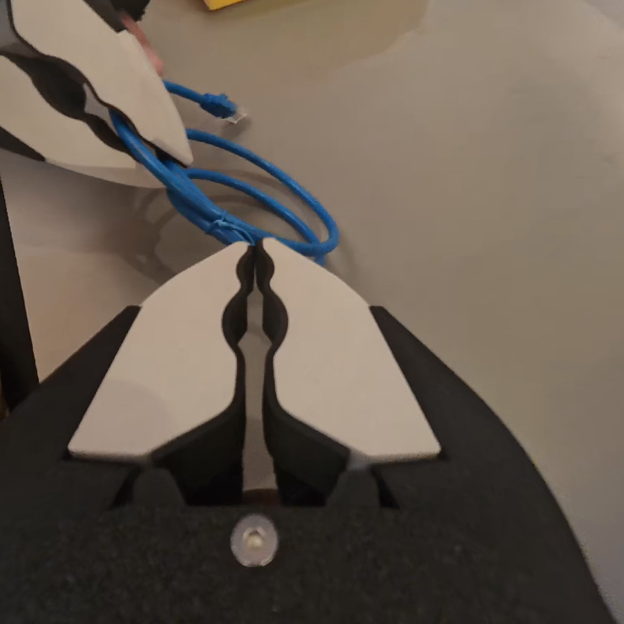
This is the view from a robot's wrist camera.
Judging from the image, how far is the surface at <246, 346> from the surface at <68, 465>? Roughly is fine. Just about 16 centimetres.
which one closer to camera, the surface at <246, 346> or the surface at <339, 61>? The surface at <246, 346>, by the look of it.
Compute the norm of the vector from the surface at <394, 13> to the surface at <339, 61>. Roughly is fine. roughly 8 centimetres
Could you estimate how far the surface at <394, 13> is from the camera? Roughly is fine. Roughly 33 centimetres.
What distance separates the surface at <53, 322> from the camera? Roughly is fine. Roughly 21 centimetres.
